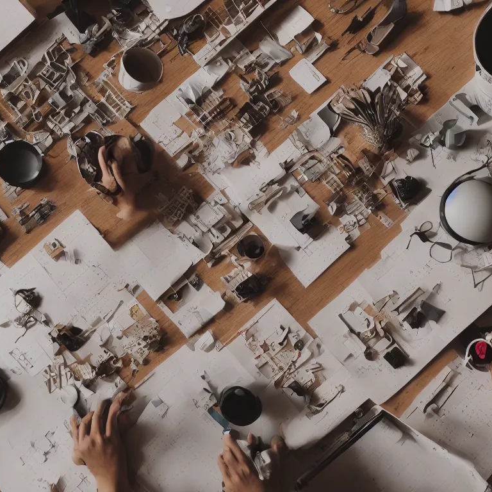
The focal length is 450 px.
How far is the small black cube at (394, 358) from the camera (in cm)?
92.1
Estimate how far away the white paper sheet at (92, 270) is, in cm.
99.3
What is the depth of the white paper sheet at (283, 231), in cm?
95.6
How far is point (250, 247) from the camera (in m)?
0.96
